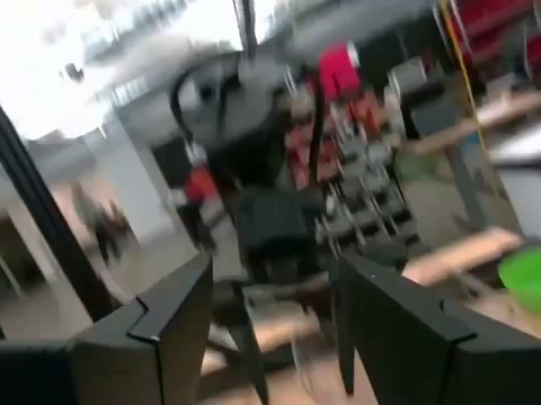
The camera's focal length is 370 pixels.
[INFO] camera depth of pixel (437, 80): 2.08 meters
[INFO] pixel (79, 126) minus pixel (291, 254) depth: 3.64 meters
[INFO] pixel (467, 190) or pixel (132, 132) in front: pixel (467, 190)
[INFO] distance camera to pixel (510, 183): 1.99 meters
[INFO] pixel (507, 113) range from camera: 2.03 meters
